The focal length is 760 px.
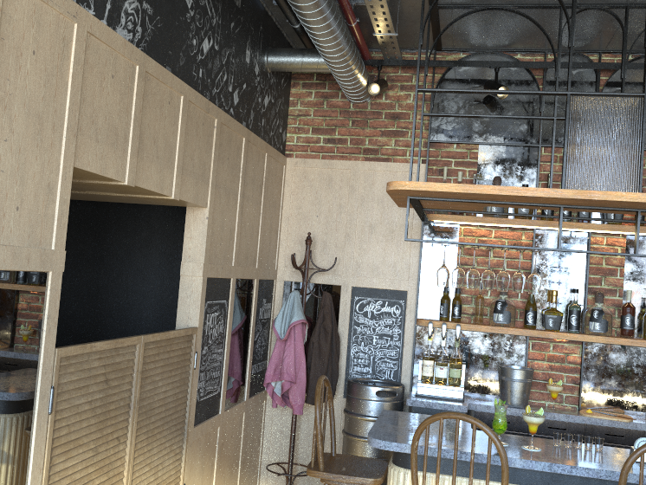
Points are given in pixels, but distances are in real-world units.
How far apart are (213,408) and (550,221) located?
8.03ft

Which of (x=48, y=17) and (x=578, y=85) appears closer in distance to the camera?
(x=48, y=17)

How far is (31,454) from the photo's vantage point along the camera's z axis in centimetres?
239

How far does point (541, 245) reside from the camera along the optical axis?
5.12 m

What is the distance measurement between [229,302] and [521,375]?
1911 mm

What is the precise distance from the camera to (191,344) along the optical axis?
3.79m

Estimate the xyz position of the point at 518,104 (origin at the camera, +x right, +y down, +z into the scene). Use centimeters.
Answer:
(131, -93, 520)

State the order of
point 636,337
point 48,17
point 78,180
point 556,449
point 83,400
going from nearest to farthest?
point 48,17 → point 83,400 → point 78,180 → point 556,449 → point 636,337

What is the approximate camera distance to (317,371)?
16.6ft

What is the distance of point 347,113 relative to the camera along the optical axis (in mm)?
5405

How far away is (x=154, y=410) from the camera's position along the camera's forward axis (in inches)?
133

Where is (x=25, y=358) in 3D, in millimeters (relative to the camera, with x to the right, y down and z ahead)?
(-915, 356, 2314)

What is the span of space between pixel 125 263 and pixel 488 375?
2.52 metres

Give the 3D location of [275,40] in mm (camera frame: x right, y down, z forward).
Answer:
(-315, -1333, 4991)

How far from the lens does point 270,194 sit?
16.7ft

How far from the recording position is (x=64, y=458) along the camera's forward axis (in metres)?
2.60

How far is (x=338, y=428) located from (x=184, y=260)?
2.01 meters

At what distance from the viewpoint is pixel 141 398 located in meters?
3.21

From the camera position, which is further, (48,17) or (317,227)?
(317,227)

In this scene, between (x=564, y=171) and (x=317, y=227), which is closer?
(x=564, y=171)

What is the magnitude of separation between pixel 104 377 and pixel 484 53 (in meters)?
3.55

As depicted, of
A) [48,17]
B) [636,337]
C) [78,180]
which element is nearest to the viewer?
[48,17]

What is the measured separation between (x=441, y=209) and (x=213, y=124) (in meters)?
1.39
